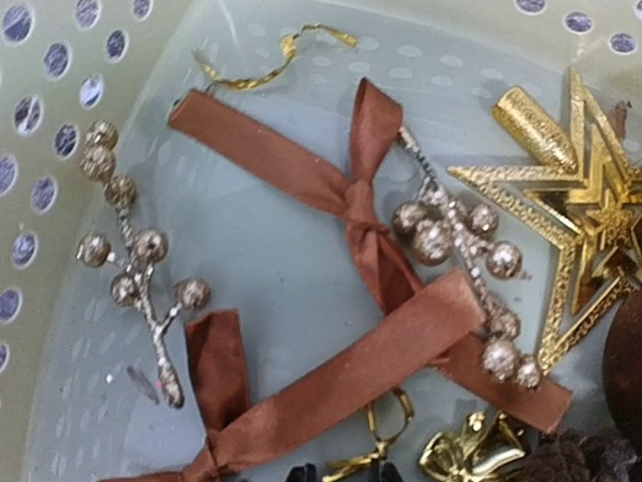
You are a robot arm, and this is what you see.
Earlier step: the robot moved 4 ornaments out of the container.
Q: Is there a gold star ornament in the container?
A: Yes, there is a gold star ornament on the right side.
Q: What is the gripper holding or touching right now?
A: It doesn't appear to be holding anything.
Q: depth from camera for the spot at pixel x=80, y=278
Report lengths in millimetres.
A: 107 millimeters.
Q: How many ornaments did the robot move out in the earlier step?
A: 4 ornaments
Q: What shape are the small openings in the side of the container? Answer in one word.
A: Oval
